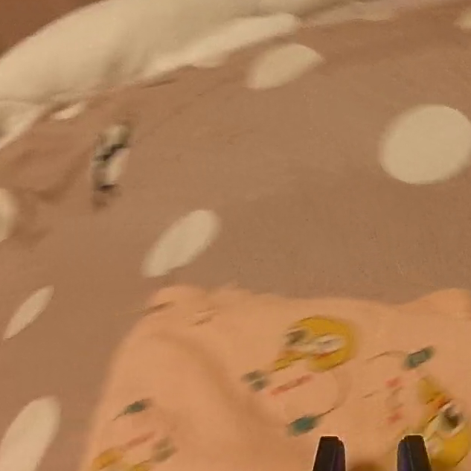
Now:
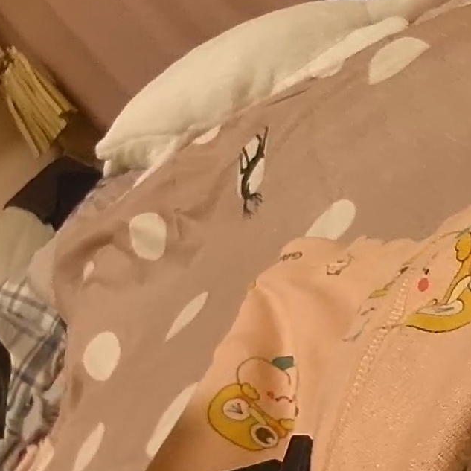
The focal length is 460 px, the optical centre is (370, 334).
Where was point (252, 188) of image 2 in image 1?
[109, 179]
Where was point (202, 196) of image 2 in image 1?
[55, 178]
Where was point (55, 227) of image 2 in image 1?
out of view
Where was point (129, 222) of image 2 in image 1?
out of view
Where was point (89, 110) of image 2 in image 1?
out of view
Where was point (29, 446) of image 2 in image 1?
out of view
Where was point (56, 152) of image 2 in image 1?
out of view
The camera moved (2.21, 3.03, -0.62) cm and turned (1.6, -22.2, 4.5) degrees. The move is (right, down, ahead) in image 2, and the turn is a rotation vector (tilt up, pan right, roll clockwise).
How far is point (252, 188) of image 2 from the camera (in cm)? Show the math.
Match in image 1: (109, 179)
Lens distortion: too large to triangulate
Depth by eye ≈ 47.4 cm
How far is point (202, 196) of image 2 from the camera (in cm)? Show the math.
Match in image 1: (55, 178)
Lens distortion: too large to triangulate
Depth by eye ≈ 53.3 cm
